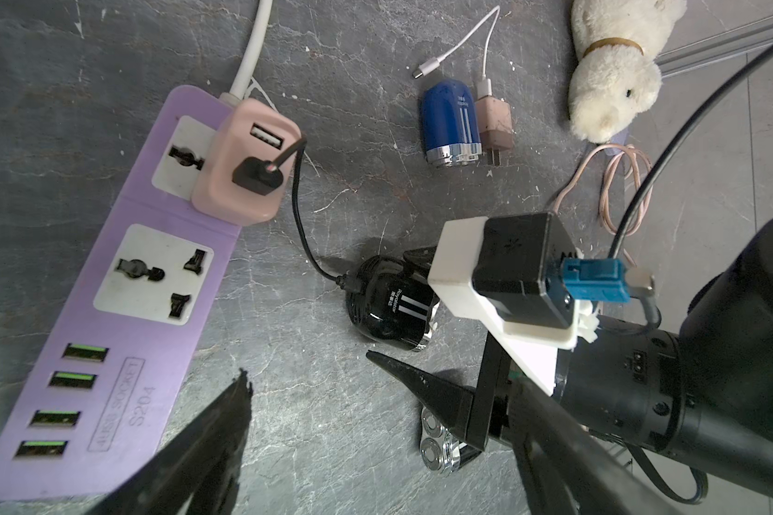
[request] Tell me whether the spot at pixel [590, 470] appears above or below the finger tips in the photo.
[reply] below
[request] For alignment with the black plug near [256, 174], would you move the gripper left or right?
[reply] left
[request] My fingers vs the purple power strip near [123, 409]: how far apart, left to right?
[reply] left 0.101 m
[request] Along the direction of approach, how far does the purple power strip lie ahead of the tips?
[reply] about 0.017 m
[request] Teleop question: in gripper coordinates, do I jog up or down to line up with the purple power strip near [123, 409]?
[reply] down
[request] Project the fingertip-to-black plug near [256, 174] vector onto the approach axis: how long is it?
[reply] about 0.044 m
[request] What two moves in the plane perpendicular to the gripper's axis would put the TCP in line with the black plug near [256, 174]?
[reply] left 0.044 m; up 0.053 m
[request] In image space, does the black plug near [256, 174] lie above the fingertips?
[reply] yes
